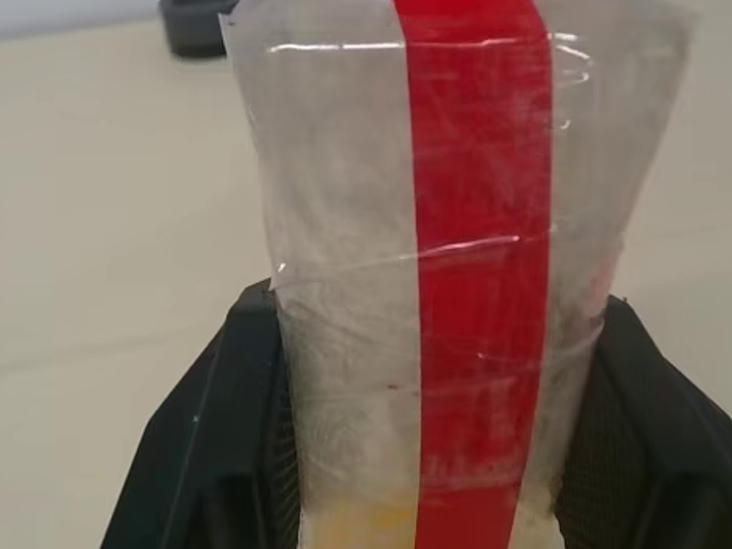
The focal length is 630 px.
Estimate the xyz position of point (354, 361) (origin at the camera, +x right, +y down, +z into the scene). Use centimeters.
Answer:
(-0.1, 0.9, 6.8)

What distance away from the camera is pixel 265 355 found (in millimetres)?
69

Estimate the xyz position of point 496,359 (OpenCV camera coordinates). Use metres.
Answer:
(0.013, 0.009, 0.065)

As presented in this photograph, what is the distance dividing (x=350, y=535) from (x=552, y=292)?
0.124 feet

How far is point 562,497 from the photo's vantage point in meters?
0.074

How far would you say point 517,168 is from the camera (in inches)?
2.38

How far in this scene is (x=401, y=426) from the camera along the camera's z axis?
0.069 m

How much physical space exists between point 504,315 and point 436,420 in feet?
0.045

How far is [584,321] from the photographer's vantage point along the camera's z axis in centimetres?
6.6

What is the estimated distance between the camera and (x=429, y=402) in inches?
2.65

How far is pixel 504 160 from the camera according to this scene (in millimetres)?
60

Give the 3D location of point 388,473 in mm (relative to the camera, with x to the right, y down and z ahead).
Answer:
(3, 22, 71)

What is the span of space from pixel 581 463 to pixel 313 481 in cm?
3.0

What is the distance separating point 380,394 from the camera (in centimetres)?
6.8

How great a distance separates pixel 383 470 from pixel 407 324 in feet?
0.058

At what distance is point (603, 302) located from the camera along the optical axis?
69mm
